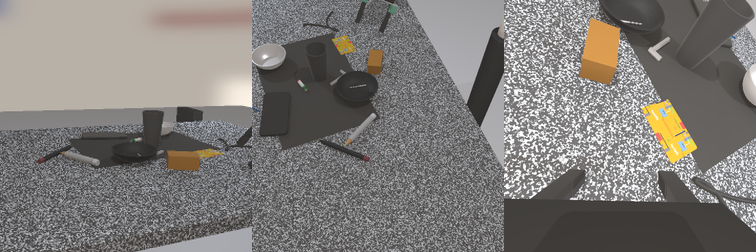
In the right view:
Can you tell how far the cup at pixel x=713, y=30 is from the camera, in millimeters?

234 mm

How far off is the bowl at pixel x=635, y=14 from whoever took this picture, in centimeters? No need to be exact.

31 cm

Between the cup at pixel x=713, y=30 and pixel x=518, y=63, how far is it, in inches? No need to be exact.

10 in

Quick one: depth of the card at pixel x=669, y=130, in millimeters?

234 mm

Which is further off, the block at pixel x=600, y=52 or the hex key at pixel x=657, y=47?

the hex key

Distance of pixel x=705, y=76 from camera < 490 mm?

yep

